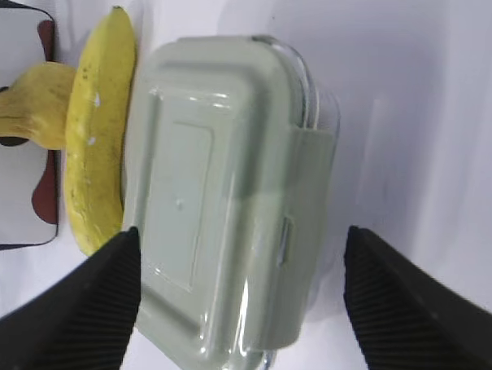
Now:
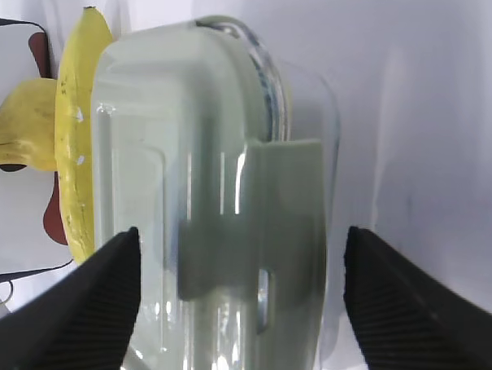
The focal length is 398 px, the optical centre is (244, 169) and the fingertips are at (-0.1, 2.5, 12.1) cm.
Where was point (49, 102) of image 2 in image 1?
[63, 85]
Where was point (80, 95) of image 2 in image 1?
[101, 82]
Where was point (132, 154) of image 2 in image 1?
[181, 129]
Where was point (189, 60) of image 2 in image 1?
[247, 64]
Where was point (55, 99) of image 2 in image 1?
[74, 82]
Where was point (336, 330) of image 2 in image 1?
[317, 291]
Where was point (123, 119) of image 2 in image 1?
[174, 103]
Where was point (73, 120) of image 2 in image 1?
[90, 103]
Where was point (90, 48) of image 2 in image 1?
[115, 42]
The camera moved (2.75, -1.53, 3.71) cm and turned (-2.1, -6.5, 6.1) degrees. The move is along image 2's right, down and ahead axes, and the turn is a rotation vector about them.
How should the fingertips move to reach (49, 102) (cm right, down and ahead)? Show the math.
In image 1: (63, 85)
Lens distortion: small
Without the rotation = (63, 85) rotated by (2.1, 6.5, -6.1) degrees = (106, 90)
Parallax in x = 106 - 49 = 57 px
Pixels from centre = 106 - 244 = -138 px
Depth = (focal length × move right - pixels from centre × move ahead) / parallax = (398 × 2.75 - (-138) × 3.71) / 57 = (1094.5 - (-511.98)) / 57 = 1606.48 / 57 = 28.2 cm
Right of the camera ≈ -13.6 cm
Down from the camera ≈ -4.7 cm
Offset = (right, down, depth) - fingertips = (-13.6, -4.7, 28.2) - (-0.1, 2.5, 12.1) = (-13.5, -7.2, 16.1) cm
If I closed now, would that point be between the fingertips? no
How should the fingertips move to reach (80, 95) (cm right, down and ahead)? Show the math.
In image 1: (101, 82)
Lens distortion: small
Without the rotation = (101, 82) rotated by (2.1, 6.5, -6.1) degrees = (140, 83)
Parallax in x = 140 - 80 = 60 px
Pixels from centre = 140 - 244 = -104 px
Depth = (focal length × move right - pixels from centre × move ahead) / parallax = (398 × 2.75 - (-104) × 3.71) / 60 = (1094.5 - (-385.84)) / 60 = 1480.34 / 60 = 24.7 cm
Right of the camera ≈ -10.0 cm
Down from the camera ≈ -4.5 cm
Offset = (right, down, depth) - fingertips = (-10.0, -4.5, 24.7) - (-0.1, 2.5, 12.1) = (-9.9, -7.0, 12.6) cm
If I closed now, would that point be between the fingertips? no
